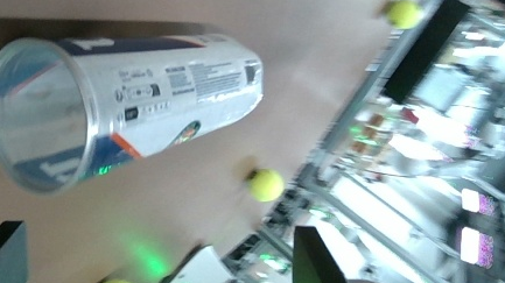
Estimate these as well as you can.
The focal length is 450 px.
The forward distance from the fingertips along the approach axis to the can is 6.4 cm.
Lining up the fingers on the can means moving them 2.2 cm left and 4.5 cm up.
